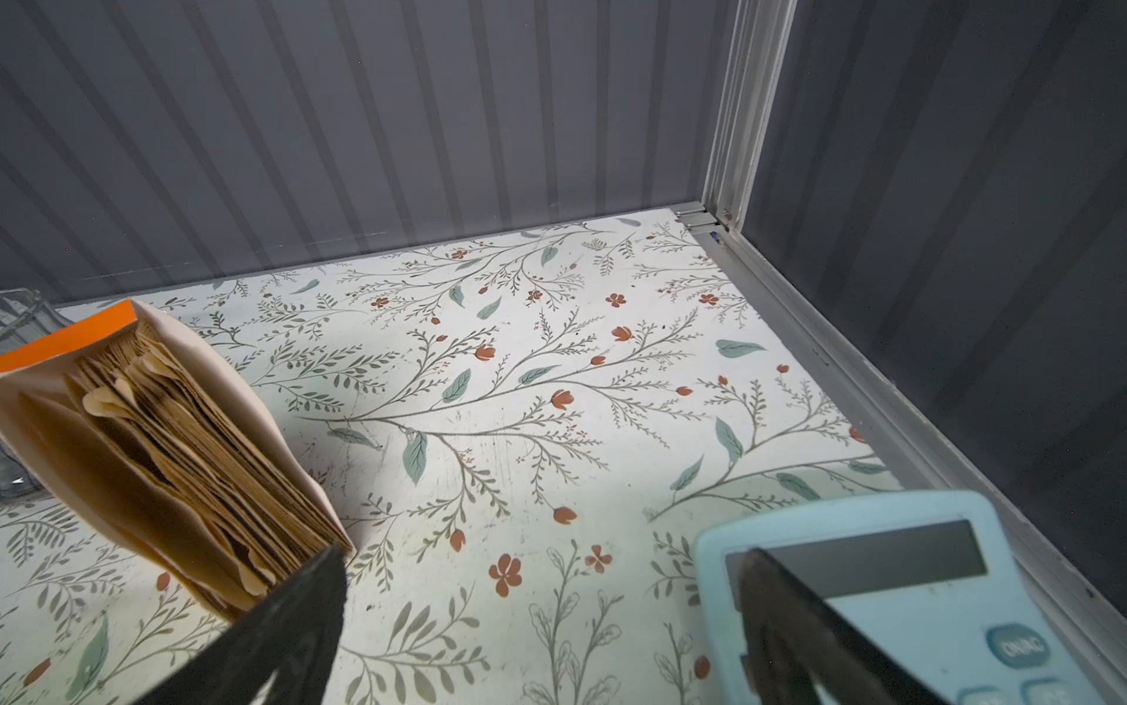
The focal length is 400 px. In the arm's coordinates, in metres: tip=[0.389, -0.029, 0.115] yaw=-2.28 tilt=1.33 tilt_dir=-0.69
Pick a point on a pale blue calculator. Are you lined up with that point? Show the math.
Pale blue calculator: pixel (906, 559)
Going straight down, the gripper lands at: (558, 683)
Gap right in the picture ~ 0.135 m
Gap up in the picture ~ 0.024 m
Picture right, in the arm's axes = (cos(yaw), sin(yaw)) = (cos(-2.28), sin(-2.28)) = (-0.651, -0.759)
Picture up, in the arm's axes = (-sin(yaw), cos(yaw)) = (0.759, -0.651)
Move = gap right * picture right + gap up * picture up = 0.135 * (-0.651, -0.759) + 0.024 * (0.759, -0.651) = (-0.070, -0.118) m
Target = tip + move = (0.389, -0.029) + (-0.070, -0.118) = (0.319, -0.147) m
Distance to move = sqrt((-0.070)**2 + (-0.118)**2) = 0.137 m
Lined up (within 0.02 m)? 0.137 >= 0.02, so no
